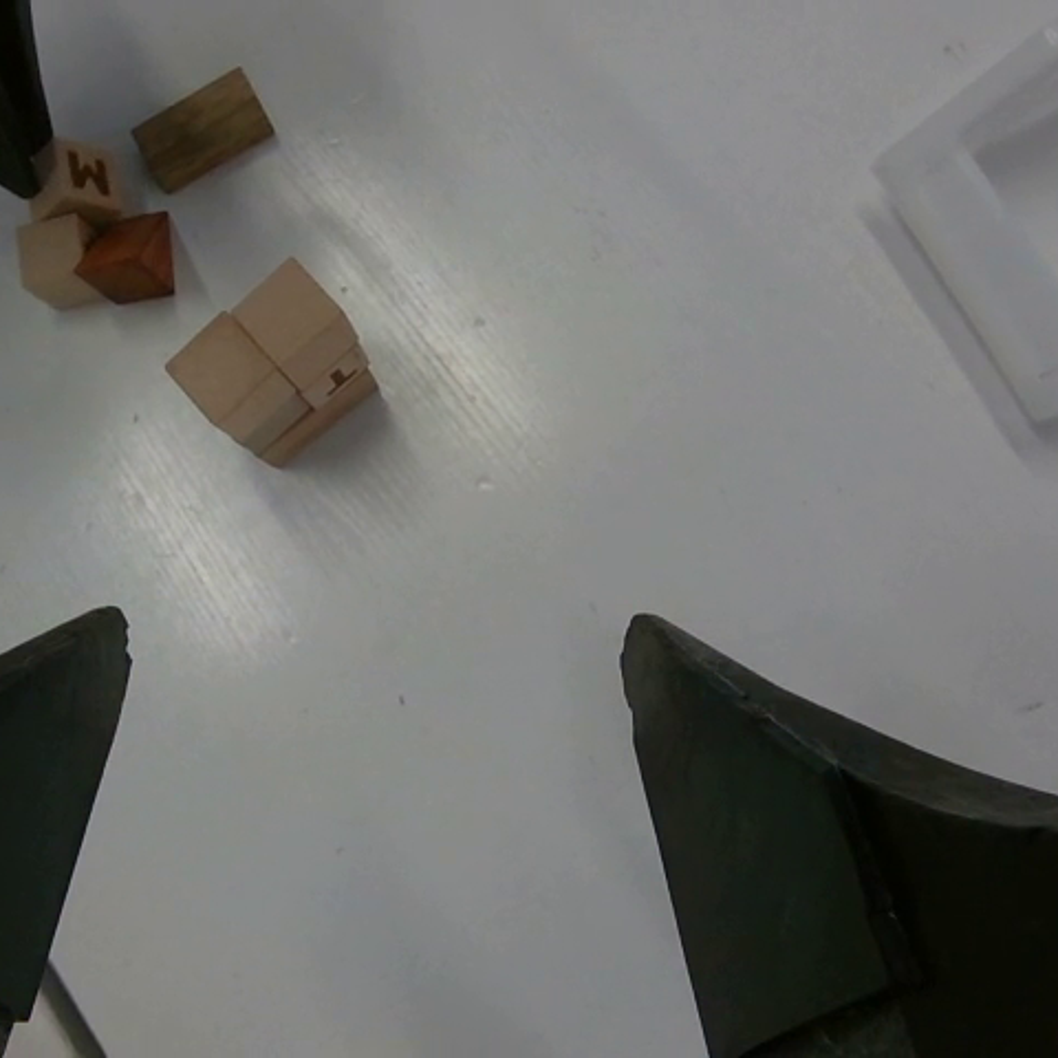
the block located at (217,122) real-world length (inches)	2.3
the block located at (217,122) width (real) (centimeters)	3.4
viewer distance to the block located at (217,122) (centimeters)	39.3
